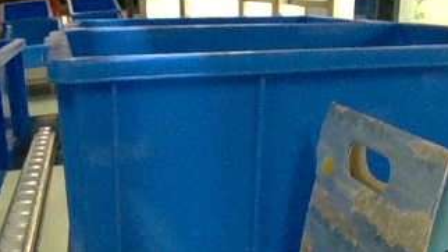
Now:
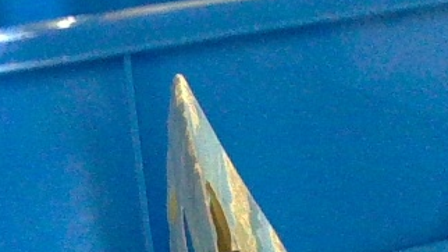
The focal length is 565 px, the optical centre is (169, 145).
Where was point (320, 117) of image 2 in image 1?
hidden
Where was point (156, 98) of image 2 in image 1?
[276, 105]
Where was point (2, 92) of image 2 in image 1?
[186, 90]
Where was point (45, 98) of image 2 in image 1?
[210, 97]
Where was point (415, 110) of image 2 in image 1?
[430, 134]
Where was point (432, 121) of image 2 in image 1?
[440, 143]
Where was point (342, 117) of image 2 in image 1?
hidden
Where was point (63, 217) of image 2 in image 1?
[203, 181]
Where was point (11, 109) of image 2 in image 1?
[189, 102]
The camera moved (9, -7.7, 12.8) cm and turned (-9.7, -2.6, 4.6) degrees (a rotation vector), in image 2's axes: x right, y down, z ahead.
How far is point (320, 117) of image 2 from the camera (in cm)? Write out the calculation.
In image 1: hidden, so can't triangulate
Depth by eye ≈ 26.5 cm
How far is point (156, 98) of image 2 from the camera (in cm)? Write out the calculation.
In image 1: (276, 105)
Lens distortion: small
Corrected for the turn = (276, 105) rotated by (9.7, 2.6, -4.6) degrees = (299, -4)
Parallax in x = 299 − 156 = 143 px
Pixels from centre = 299 − 169 = 130 px
Depth = (focal length × move right − pixels from centre × move ahead) / parallax = (565 × 9 − 130 × 12.8) / 143 = (5085 − 1664) / 143 = 3421 / 143 = 23.9 cm
